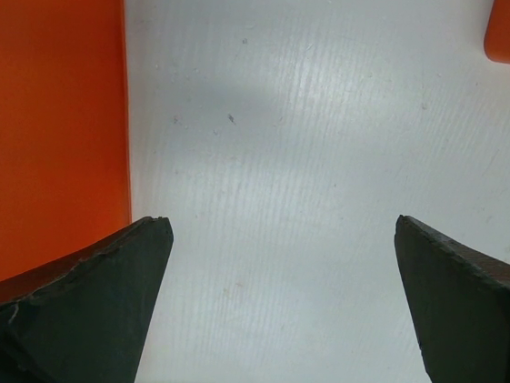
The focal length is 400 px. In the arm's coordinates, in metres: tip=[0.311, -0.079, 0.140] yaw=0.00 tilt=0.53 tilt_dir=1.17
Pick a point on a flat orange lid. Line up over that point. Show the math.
Flat orange lid: pixel (2, 115)
Going straight down, the gripper lands at: (242, 135)
Offset right in the image ≈ -0.137 m
Offset up in the image ≈ 0.020 m
Image right, in the arm's axes = (cos(yaw), sin(yaw)) = (cos(0.00), sin(0.00)) = (1.000, 0.000)
Image up, in the arm's axes = (-sin(yaw), cos(yaw)) = (0.000, 1.000)
Move = offset right × image right + offset up × image up = -0.137 × (1.000, 0.000) + 0.020 × (0.000, 1.000) = (-0.137, 0.020) m
Target = tip + move = (0.311, -0.079) + (-0.137, 0.020) = (0.174, -0.059) m
Distance to move = √((-0.137)² + 0.020²) = 0.138 m
Already lined up (within 0.02 m)? 0.138 ≥ 0.02, so no
